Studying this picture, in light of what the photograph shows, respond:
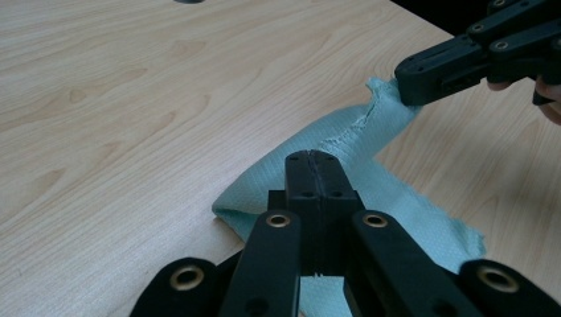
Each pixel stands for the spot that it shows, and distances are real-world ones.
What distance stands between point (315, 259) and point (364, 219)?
19 mm

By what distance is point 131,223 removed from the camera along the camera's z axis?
0.17 metres

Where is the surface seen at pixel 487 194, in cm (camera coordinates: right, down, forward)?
(17.2, 3.0, 23.7)

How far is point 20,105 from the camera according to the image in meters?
0.21

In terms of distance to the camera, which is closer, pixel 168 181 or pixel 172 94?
pixel 168 181

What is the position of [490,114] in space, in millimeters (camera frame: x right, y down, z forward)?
(223, -48, 304)

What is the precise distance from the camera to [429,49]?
0.521 ft

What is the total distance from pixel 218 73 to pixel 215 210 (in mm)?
140

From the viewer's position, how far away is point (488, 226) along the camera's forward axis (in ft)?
0.72

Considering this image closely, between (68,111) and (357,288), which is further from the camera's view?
(68,111)

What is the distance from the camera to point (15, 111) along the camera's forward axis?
0.665 feet

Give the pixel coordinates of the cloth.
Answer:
[397,211]

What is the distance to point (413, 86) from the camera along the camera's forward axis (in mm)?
151

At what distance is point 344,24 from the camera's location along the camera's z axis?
1.180 feet

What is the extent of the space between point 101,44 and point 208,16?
114 mm

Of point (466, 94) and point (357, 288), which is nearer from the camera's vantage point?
point (357, 288)

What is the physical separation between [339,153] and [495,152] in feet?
0.73

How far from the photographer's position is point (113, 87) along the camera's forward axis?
0.761 ft
